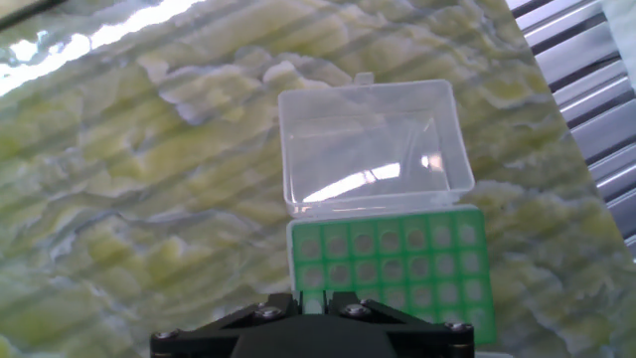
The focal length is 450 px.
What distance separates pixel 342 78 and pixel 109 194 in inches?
9.27

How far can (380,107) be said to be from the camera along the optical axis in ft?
1.370

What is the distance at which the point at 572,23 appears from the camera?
0.435m

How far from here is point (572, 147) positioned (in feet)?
1.403

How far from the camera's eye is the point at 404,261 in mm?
280

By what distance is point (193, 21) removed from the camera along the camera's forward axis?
1.358 feet

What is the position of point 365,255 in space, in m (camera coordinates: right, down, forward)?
(0.028, 0.050, 0.280)

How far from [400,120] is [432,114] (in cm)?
3.1

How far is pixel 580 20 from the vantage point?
0.436 m

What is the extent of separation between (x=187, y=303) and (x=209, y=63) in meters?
0.219

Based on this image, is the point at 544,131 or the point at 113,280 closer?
the point at 113,280

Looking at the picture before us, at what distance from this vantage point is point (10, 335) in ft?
1.291

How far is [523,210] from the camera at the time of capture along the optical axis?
42.2 centimetres

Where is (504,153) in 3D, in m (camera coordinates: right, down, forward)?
(0.173, -0.020, 0.424)

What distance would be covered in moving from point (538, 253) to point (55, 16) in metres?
0.493

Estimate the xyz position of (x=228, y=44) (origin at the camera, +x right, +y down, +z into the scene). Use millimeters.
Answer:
(-85, -120, 415)

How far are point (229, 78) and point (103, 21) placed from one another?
12.3 centimetres

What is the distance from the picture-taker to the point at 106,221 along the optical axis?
0.402 metres

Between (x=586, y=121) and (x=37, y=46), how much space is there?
1.689ft
